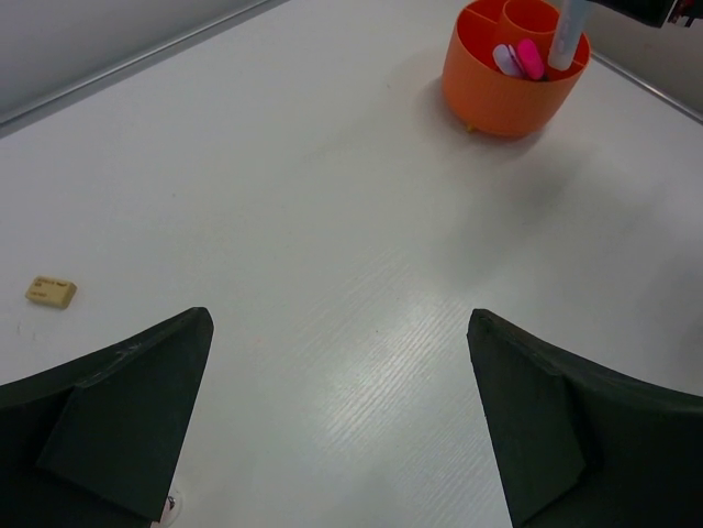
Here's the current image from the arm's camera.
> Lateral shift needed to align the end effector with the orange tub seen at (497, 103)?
Right by 0.160 m
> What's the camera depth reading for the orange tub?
~0.460 m
